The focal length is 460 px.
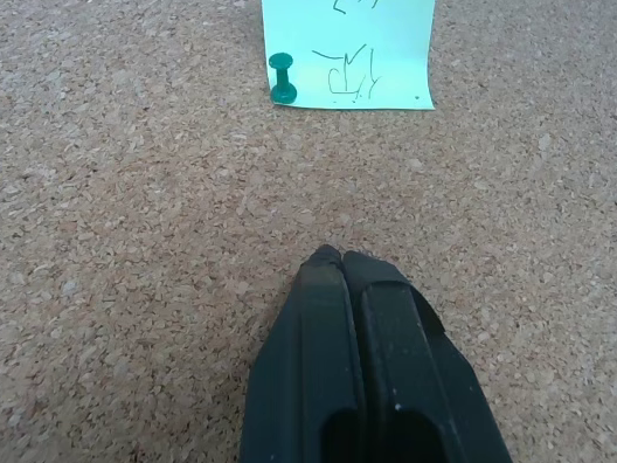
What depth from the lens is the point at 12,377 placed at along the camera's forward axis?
0.09m

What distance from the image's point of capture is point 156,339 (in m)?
0.09

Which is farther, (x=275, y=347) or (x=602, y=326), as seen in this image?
(x=602, y=326)

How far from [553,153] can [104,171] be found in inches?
5.14

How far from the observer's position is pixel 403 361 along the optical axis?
62 millimetres

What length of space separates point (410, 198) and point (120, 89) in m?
0.09

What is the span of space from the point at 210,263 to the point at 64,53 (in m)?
0.08

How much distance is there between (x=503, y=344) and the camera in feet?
0.35

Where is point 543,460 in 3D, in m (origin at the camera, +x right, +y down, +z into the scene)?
(0.048, 0.047, 0.094)

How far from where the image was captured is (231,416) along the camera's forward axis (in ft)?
0.29

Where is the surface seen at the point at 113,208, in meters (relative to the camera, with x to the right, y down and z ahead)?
(-0.046, -0.005, 0.107)

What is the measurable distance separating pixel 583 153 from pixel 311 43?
93 mm

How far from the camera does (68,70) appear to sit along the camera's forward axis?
129mm

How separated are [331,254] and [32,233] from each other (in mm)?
68

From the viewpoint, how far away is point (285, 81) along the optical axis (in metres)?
0.13

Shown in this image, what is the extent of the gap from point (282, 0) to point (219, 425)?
118 mm

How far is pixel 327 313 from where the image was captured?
0.07 meters

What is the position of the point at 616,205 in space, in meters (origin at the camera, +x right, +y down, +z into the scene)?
(0.091, -0.008, 0.135)

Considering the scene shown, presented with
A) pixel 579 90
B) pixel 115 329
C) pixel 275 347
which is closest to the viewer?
pixel 275 347

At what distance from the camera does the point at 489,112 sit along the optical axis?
0.486 feet

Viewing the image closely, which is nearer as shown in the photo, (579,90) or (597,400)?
(597,400)

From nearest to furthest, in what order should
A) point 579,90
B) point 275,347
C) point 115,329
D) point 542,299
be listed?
1. point 275,347
2. point 115,329
3. point 542,299
4. point 579,90
